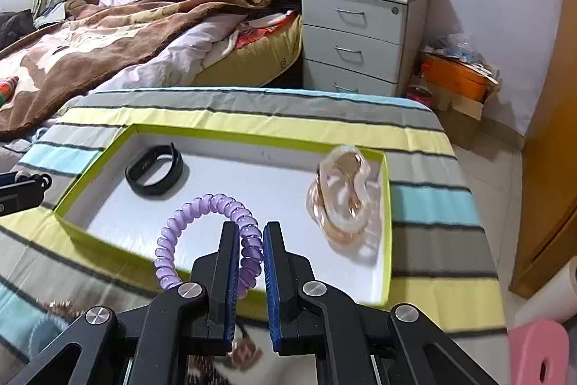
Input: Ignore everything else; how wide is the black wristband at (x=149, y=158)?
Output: Best guess: 6 cm.
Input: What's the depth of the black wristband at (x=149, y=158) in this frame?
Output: 31 cm or so.
